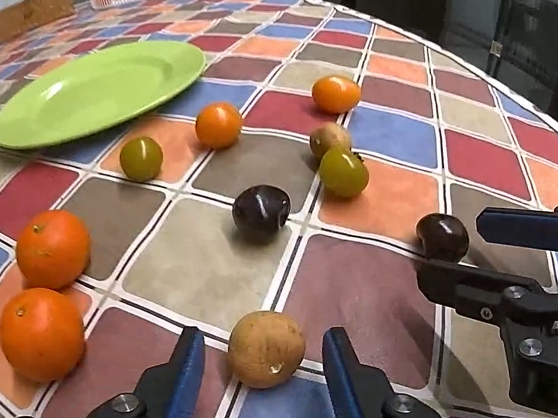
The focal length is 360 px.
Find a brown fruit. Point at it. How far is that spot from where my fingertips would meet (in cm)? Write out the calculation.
Where the fingertips would meet: pixel (262, 338), depth ≈ 13.1 cm
Brown fruit: pixel (265, 344), depth ≈ 11.9 cm
Ahead = object depth − fingertip depth = 11.9 − 13.1 = -1.2 cm
Right of the fingertips ≈ 0.1 cm
Down from the fingertips ≈ -0.1 cm
Total distance = √(ahead² + right² + down²) = √((-1.2)² + 0.1² + (-0.1)²) = 1.2 cm
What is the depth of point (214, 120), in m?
0.215
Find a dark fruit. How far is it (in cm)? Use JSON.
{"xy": [443, 236], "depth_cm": 15.5}
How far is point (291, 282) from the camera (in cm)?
16.4
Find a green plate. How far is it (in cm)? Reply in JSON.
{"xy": [103, 89], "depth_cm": 30.9}
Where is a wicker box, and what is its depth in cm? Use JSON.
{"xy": [9, 23], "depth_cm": 65.1}
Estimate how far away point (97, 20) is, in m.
0.592
